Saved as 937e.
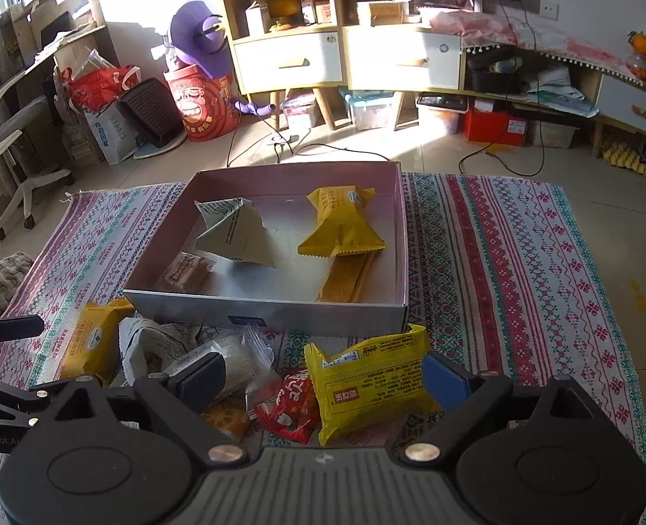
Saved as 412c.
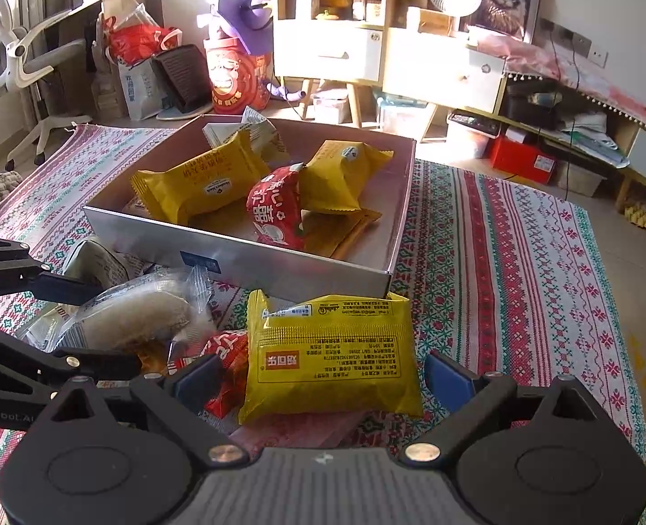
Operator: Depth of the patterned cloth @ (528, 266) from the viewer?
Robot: 25.5 centimeters
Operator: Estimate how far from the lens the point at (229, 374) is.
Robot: 15.0 centimeters
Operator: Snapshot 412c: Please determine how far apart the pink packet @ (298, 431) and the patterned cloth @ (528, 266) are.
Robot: 23.9 centimeters
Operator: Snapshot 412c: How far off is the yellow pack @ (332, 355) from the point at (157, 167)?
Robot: 28.3 centimeters
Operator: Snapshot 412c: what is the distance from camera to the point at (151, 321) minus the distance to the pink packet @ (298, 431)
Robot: 3.6 centimeters
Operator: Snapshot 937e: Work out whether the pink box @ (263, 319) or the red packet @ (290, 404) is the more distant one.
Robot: the pink box
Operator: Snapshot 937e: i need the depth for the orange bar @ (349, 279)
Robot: 28.8 centimeters
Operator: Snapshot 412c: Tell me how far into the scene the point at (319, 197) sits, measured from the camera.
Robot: 24.2 centimeters
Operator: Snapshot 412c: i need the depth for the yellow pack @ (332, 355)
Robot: 13.2 centimeters
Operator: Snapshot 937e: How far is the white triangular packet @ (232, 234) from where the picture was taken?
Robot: 30.0 centimeters
